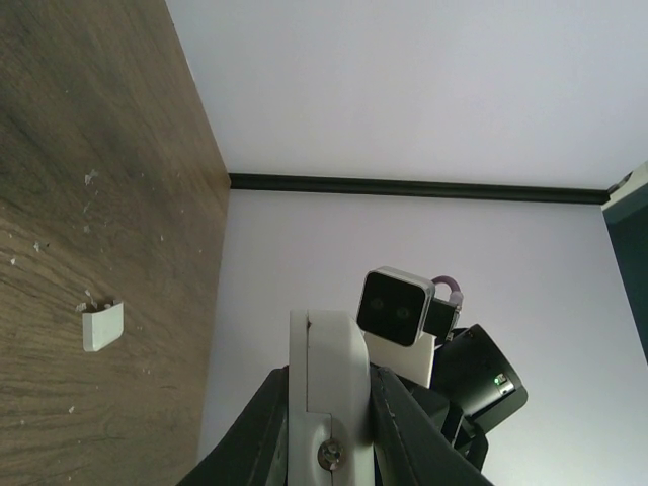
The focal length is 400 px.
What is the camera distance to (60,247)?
30.7 centimetres

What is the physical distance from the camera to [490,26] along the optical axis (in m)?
0.57

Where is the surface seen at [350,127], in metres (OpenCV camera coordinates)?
(0.045, -0.237, 0.788)

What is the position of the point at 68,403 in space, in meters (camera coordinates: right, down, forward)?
(-0.213, 0.129, 0.322)

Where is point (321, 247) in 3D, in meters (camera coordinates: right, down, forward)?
(-0.016, 0.003, 0.922)

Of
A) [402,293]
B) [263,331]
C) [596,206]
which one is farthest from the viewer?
[596,206]

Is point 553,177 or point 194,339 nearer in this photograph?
point 194,339

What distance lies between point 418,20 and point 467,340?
469 mm

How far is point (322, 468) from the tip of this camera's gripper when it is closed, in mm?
20

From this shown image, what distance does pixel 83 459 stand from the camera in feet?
1.14

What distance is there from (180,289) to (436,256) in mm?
582

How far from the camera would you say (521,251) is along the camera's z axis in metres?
0.94

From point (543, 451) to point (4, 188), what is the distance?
939 mm

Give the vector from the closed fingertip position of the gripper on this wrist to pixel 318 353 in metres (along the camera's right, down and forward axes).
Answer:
(-0.003, -0.012, -0.011)

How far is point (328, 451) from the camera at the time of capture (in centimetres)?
7.8

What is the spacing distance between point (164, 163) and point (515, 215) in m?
0.82

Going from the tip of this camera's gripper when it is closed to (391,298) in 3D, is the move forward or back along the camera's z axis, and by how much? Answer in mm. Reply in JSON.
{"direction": "forward", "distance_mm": 151}

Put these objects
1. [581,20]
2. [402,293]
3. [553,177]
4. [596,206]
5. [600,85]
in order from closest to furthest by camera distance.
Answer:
[402,293]
[581,20]
[600,85]
[553,177]
[596,206]

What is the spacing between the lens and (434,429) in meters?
0.06

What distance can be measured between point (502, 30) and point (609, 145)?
1.400 feet

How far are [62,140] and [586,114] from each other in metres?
0.84

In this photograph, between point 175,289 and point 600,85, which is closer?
point 175,289

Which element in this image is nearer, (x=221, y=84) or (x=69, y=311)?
(x=69, y=311)

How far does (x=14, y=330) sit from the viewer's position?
26.3 cm

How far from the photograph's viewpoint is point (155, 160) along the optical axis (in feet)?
1.59

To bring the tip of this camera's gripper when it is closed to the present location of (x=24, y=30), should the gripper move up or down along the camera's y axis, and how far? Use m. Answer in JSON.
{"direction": "up", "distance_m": 0.180}

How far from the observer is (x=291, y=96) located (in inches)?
27.98
